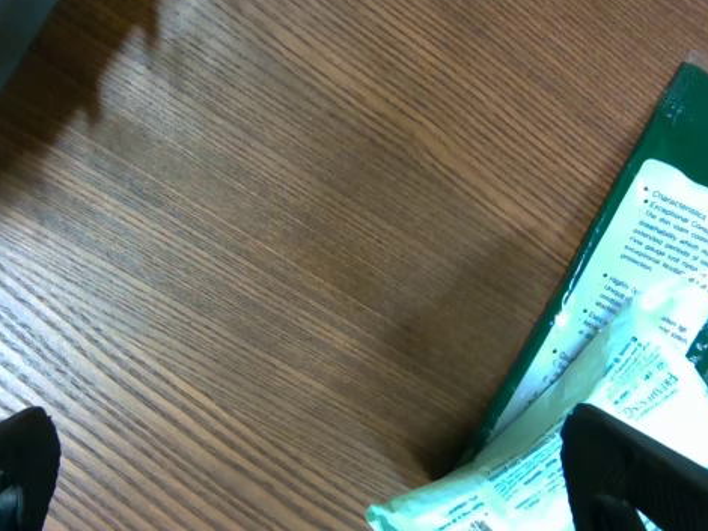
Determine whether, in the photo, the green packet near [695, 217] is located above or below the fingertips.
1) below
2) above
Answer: 2
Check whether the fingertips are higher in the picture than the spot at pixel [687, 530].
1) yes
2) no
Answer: 1
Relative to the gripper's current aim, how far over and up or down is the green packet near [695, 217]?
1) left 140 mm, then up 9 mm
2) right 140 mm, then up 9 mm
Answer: 2
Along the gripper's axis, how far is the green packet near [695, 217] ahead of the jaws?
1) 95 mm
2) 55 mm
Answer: 1
